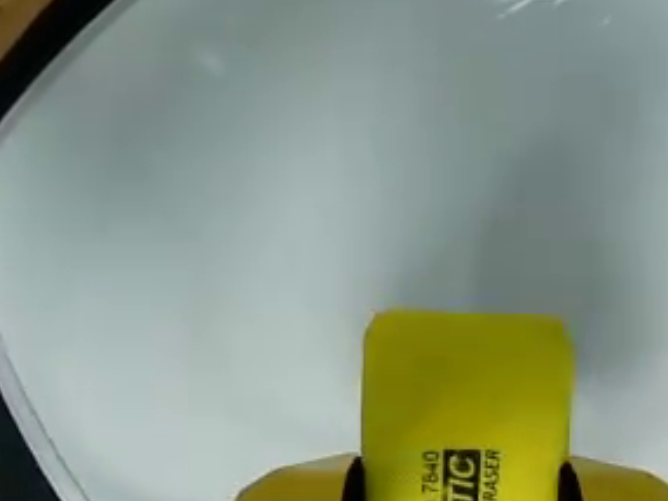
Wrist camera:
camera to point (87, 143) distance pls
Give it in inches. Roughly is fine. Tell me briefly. From where the picture was taken, point (87, 143) is about 9 in away.
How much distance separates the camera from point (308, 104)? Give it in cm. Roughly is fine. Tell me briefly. Point (308, 104) lies at roughly 19 cm from the camera.
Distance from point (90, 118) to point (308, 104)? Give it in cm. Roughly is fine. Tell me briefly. The straight-line distance between point (308, 104) and point (90, 118) is 12 cm.
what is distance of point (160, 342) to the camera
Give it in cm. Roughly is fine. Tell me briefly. The distance between the lens and point (160, 342) is 19 cm.
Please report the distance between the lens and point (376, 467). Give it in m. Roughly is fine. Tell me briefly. In camera coordinates, point (376, 467) has a depth of 0.09 m.
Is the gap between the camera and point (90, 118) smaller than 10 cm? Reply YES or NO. NO
